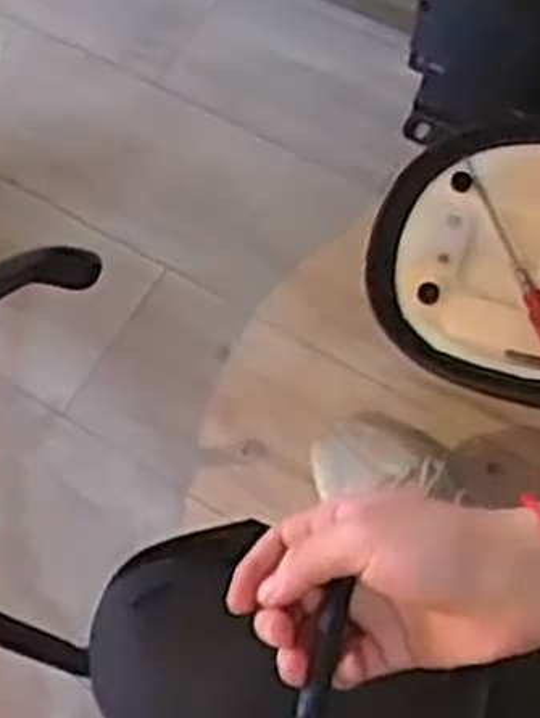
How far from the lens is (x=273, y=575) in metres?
0.530

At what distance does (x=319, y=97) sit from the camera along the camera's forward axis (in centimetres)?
141.8

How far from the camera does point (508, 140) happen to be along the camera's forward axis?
1237 mm

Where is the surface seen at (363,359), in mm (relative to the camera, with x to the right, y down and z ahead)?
(100, 0, 1272)

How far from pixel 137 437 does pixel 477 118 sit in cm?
52.4

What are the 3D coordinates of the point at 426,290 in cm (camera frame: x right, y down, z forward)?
(15.9, -7.0, 120.1)

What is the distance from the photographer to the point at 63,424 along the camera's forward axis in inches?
48.49

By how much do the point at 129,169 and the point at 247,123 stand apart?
6.12 inches

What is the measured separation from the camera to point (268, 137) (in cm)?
141.1

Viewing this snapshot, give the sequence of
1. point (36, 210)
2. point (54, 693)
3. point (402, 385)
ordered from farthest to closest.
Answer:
1. point (36, 210)
2. point (402, 385)
3. point (54, 693)

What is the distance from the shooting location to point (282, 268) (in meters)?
1.358

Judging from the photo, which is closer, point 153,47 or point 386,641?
point 386,641

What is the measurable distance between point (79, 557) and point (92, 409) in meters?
0.150

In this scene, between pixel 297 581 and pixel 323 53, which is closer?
pixel 297 581

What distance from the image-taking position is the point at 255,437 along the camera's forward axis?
4.100 feet

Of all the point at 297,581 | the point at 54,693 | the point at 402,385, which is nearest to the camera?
the point at 297,581

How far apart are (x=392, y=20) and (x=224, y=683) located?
96.0 centimetres

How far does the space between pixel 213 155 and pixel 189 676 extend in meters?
0.832

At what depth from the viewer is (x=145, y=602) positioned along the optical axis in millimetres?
743

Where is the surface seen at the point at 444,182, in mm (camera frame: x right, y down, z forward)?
(185, -187, 1239)

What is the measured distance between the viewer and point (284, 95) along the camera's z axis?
4.668ft

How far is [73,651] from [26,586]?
88 mm

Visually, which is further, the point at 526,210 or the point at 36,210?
the point at 36,210
